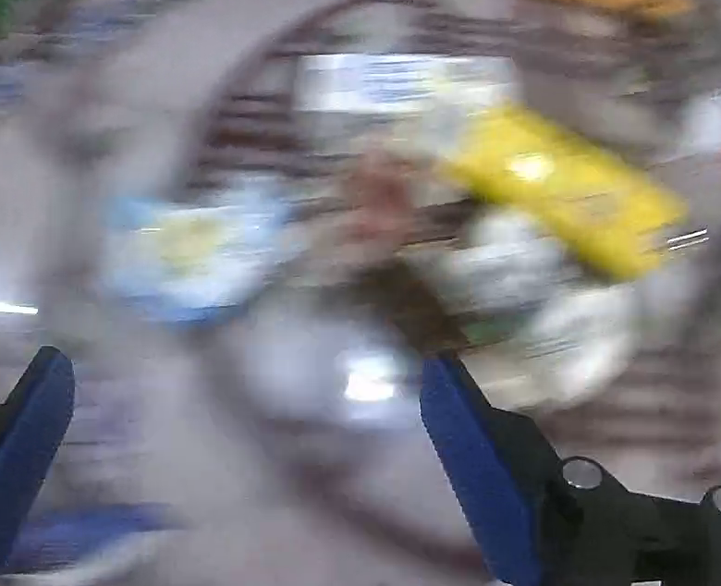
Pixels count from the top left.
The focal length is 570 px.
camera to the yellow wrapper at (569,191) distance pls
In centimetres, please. 23.6 centimetres
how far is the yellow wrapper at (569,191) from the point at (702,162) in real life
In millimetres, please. 105 millimetres
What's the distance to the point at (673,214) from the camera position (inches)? 9.1 inches
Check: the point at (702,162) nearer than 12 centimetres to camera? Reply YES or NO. NO
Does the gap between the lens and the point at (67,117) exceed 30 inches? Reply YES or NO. NO
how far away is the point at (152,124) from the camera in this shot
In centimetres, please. 34.0 centimetres
